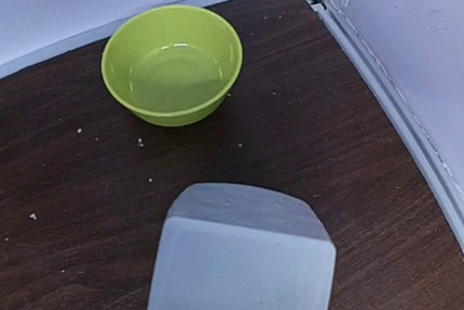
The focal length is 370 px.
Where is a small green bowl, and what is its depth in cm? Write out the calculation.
Pixel: (173, 59)
Edges: (128, 108), (219, 16)
Size in pixels = sqrt((219 - 128)^2 + (108 - 16)^2) = 129 px
Actual size ≈ 11.0 cm
Distance = focal length * actual size / size in pixels = 370 * 11.0 / 129 = 31.6 cm
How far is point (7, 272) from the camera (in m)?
0.255
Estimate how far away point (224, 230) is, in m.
0.077
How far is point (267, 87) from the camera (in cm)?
33.6
